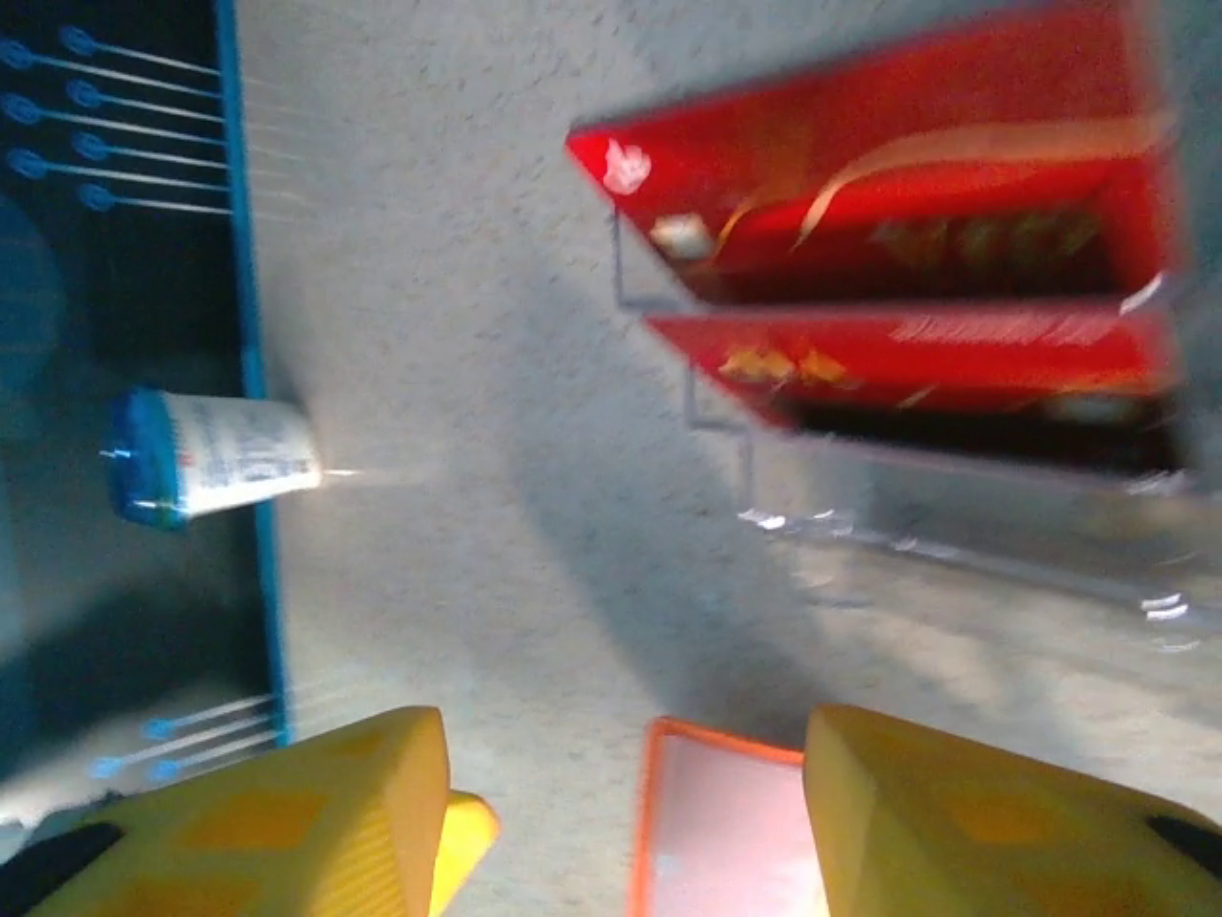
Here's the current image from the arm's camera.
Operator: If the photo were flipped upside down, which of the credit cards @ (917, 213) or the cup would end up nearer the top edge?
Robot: the cup
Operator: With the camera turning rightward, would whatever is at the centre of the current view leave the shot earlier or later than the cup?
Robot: later
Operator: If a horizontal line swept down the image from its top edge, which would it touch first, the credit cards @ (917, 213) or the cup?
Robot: the credit cards
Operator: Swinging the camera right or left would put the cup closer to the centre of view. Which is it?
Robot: left
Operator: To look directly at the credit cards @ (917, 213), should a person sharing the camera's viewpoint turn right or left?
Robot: right
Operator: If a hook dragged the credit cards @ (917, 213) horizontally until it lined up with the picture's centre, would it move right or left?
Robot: left
